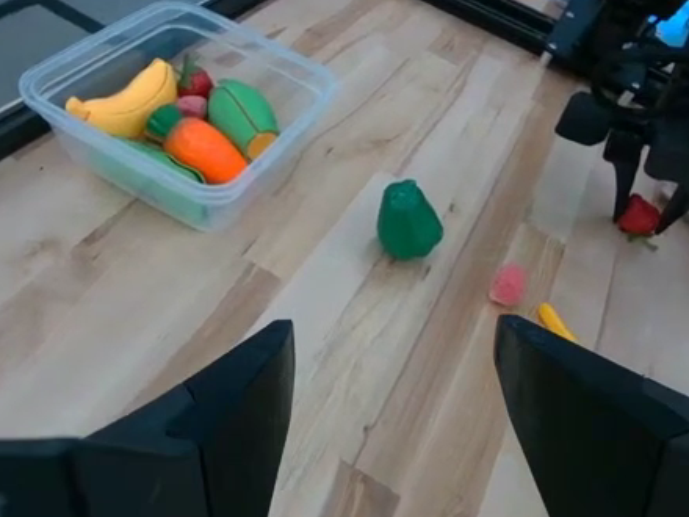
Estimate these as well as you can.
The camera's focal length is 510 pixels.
Along the gripper's own axes, the fruit at column 241, row 115 is offset from the fingertips by 91 mm left, 21 mm up and 305 mm forward.
